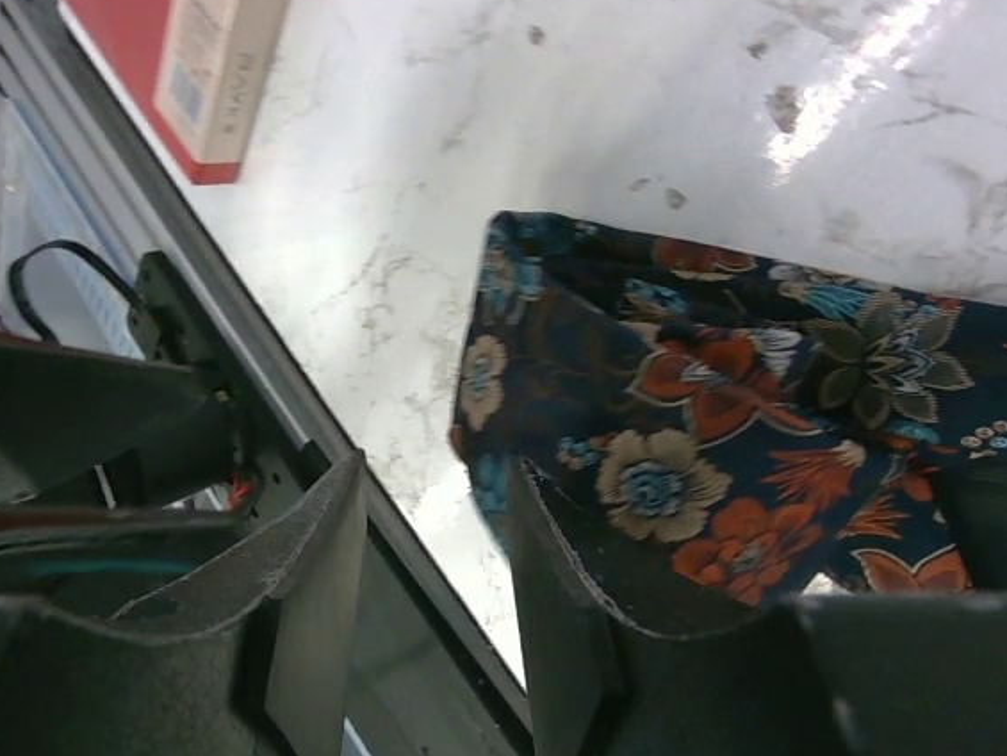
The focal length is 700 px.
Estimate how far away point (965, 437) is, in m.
0.148
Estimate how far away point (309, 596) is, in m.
0.086
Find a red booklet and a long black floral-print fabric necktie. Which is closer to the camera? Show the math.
Red booklet: pixel (184, 16), depth ≈ 28.1 cm
Long black floral-print fabric necktie: pixel (754, 416), depth ≈ 12.4 cm
Compare the depths: 12.4 < 28.1
Closer to the camera: long black floral-print fabric necktie
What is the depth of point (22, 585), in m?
0.122
